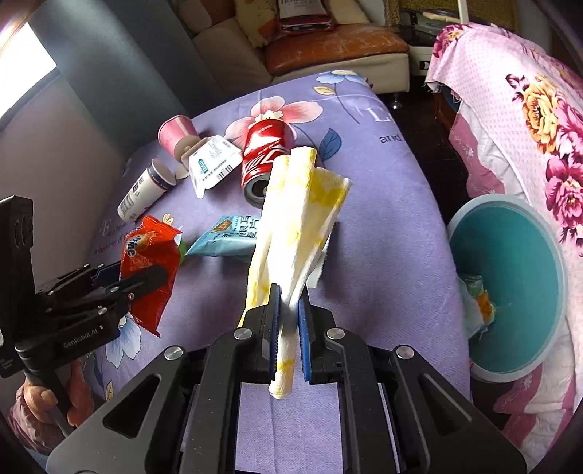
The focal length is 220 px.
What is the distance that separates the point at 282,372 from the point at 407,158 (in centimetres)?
23.3

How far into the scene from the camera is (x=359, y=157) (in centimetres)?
23.1

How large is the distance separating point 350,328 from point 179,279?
19.2 cm

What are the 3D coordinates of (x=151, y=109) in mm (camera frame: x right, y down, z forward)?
(-390, -356, 476)

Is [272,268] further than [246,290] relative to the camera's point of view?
No

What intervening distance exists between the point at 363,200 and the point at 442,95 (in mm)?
670

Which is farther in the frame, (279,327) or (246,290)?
(246,290)

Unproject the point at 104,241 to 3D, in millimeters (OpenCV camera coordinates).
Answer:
(-386, 13, 354)

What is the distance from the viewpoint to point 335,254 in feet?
0.62

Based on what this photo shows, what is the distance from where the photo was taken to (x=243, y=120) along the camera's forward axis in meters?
0.35

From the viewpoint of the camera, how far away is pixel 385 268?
17.0cm

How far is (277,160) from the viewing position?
0.13 m

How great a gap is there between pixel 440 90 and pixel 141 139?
0.95m

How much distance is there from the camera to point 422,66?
32.24 inches

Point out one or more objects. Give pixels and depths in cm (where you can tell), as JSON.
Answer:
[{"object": "pale blue wrapper", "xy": [230, 237], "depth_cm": 19.1}, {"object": "folded yellow-and-white paper napkin", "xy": [294, 225], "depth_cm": 11.3}, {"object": "teal bin", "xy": [510, 368]}]

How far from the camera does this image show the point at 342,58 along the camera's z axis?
685 mm

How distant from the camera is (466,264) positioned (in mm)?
331
